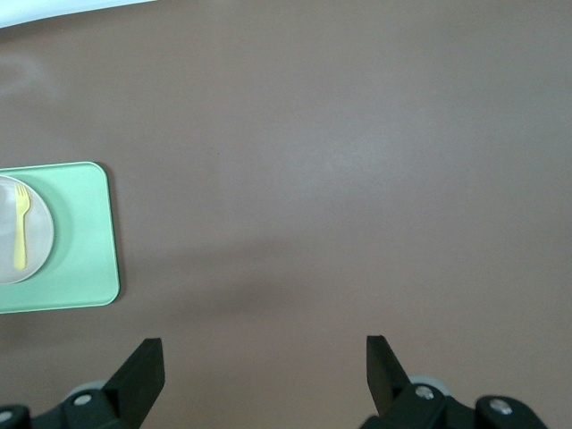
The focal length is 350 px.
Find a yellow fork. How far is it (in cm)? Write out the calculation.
Location: (22, 197)
Edges: (20, 269), (23, 185)
Apparent size = √((23 - 20)² + (269 - 185)²) = 84 px
Real size ≈ 15.5 cm
Distance = focal length × real size / apparent size = 350 × 15.5 / 84 = 64.6 cm
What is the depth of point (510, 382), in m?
0.646
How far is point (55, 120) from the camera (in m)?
0.627
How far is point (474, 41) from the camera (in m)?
0.609
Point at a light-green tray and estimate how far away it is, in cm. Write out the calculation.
Location: (78, 276)
Edges: (49, 165), (60, 308)
Apparent size = √((60 - 49)² + (308 - 165)²) = 143 px
Real size ≈ 26.8 cm
Distance = focal length × real size / apparent size = 350 × 26.8 / 143 = 65.6 cm
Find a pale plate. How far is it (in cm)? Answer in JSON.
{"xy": [38, 223], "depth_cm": 63.0}
